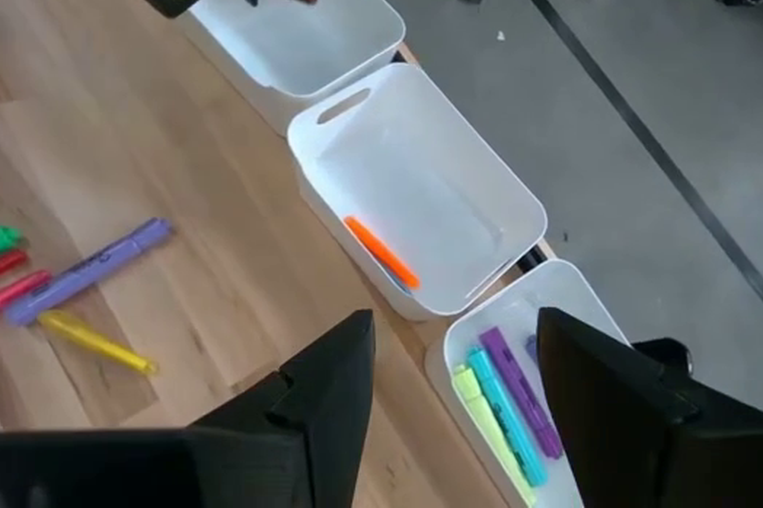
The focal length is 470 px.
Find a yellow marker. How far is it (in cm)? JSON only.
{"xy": [60, 320], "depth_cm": 33.9}
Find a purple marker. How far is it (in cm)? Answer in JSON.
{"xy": [50, 294], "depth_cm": 33.6}
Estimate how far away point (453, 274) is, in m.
0.439
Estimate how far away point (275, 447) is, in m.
0.051
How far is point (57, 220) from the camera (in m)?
0.366
